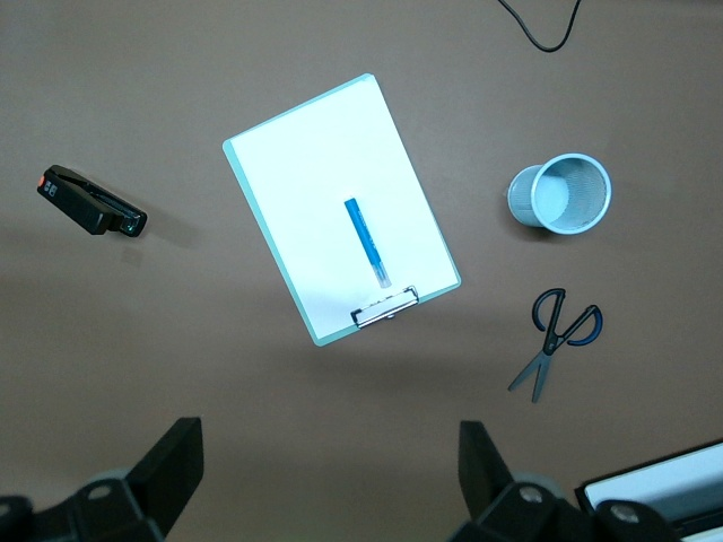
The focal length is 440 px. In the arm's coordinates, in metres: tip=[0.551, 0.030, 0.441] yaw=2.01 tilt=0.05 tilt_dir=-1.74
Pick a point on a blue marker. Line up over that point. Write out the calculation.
Blue marker: pixel (355, 213)
Going straight down, the gripper lands at: (366, 288)
Error right in the image ≈ -0.013 m
Error up in the image ≈ 0.101 m
Image right, in the arm's axes = (cos(yaw), sin(yaw)) = (cos(2.01), sin(2.01)) = (-0.425, 0.905)
Image up, in the arm's axes = (-sin(yaw), cos(yaw)) = (-0.905, -0.425)
Move = error right × image right + error up × image up = -0.013 × (-0.425, 0.905) + 0.101 × (-0.905, -0.425) = (-0.086, -0.055) m
Goal = tip + move = (0.551, 0.030) + (-0.086, -0.055) = (0.465, -0.025) m
Length of the move = √((-0.086)² + (-0.055)²) = 0.102 m
Lined up already (within 0.02 m)? 0.102 ≥ 0.02, so no
